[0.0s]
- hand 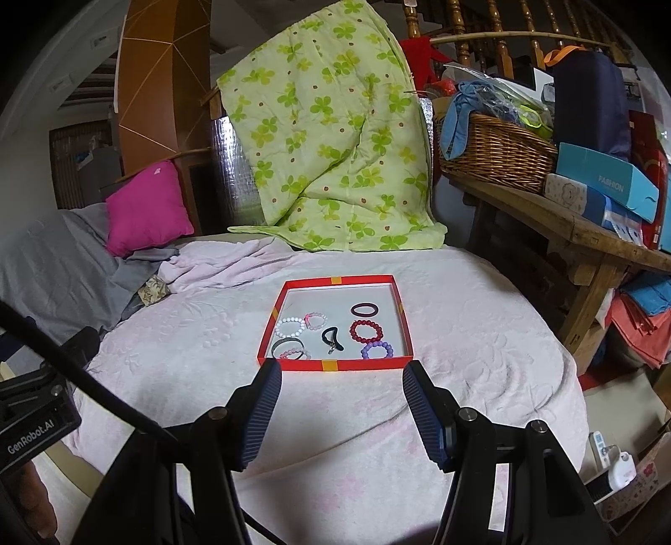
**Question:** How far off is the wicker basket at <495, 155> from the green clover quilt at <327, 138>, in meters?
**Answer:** 0.634 m

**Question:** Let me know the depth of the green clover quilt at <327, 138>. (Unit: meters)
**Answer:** 0.892 m

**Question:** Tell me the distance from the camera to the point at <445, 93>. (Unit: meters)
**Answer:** 0.604 m

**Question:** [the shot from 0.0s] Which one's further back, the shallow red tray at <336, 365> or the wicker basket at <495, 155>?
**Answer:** the wicker basket

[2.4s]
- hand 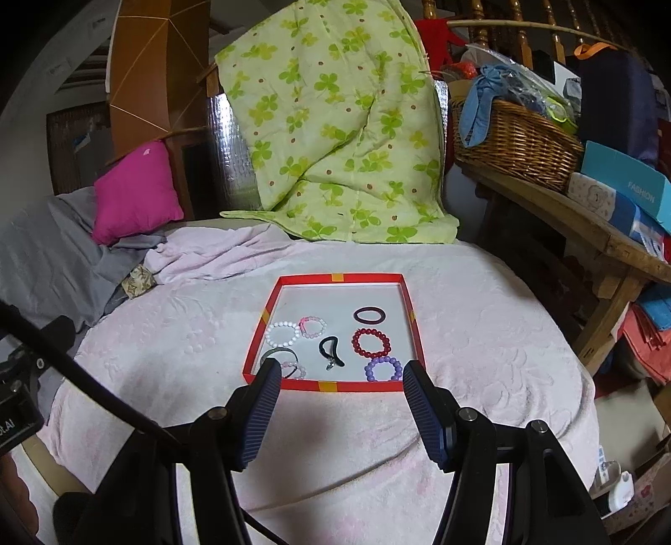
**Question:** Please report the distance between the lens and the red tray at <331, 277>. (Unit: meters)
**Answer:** 0.551 m

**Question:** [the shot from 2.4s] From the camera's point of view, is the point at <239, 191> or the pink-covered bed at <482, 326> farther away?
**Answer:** the point at <239, 191>

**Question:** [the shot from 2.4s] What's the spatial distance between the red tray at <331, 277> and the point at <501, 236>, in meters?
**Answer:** 0.949 m

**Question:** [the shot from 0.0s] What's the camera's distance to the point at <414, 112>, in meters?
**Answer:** 0.834 m

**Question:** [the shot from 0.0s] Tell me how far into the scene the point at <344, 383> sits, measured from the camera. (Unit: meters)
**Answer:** 0.399 m

